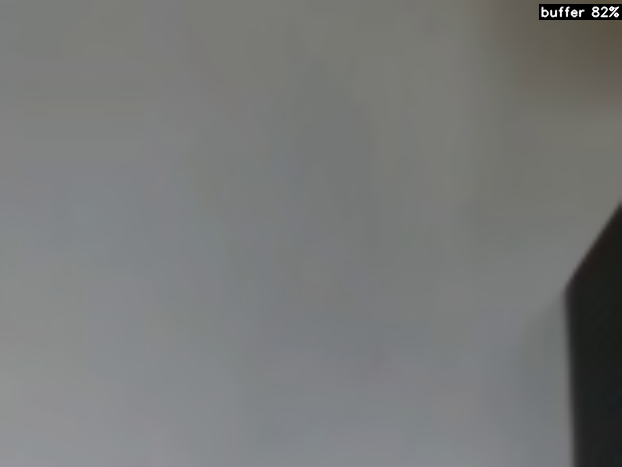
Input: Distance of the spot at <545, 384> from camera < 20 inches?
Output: Yes
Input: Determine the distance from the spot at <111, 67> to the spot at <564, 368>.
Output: 4.7 inches
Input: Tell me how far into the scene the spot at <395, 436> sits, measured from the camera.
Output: 9.3 inches
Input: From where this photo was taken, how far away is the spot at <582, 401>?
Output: 8.9 inches
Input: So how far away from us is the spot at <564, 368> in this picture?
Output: 9.5 inches
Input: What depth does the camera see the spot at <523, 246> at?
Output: 9.9 inches
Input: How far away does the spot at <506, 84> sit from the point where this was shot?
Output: 10.5 inches
